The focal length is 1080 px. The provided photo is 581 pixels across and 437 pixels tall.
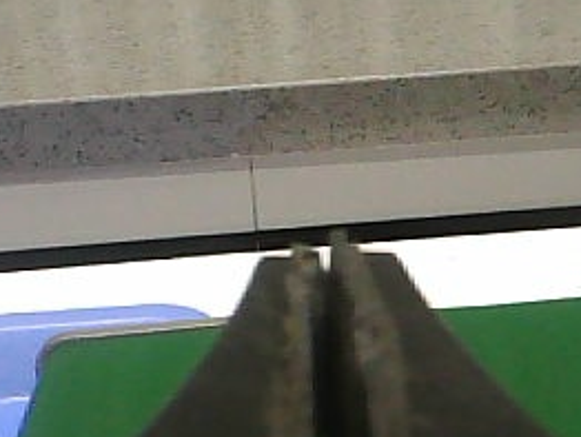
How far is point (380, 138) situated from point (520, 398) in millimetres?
246

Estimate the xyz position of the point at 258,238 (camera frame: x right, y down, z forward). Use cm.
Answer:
(-1.8, 1.1, 61.6)

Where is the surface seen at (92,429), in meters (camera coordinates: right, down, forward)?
(-0.062, 0.065, 0.356)

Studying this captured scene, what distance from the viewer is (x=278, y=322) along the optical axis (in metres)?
0.101

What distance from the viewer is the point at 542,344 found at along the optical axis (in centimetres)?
37.5

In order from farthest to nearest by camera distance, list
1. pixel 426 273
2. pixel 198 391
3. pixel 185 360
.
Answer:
pixel 426 273
pixel 185 360
pixel 198 391

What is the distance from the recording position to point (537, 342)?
0.375m

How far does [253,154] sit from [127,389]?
0.228 meters

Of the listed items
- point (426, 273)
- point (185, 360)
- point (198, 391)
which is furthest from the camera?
point (426, 273)

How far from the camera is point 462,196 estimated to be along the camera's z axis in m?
0.601

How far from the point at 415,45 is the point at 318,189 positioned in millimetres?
98

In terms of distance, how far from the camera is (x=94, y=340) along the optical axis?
0.400 m

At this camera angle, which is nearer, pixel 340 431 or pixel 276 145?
pixel 340 431

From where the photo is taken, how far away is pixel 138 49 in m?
0.634

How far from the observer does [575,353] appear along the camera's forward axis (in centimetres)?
36.8

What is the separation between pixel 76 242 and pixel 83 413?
0.258 m

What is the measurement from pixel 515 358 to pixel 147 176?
0.278 m

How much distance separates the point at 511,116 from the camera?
0.567 meters

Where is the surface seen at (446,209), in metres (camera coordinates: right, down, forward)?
(0.087, -0.005, 0.606)

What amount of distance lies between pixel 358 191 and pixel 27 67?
0.201 metres

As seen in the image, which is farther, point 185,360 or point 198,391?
point 185,360

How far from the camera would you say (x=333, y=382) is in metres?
0.111
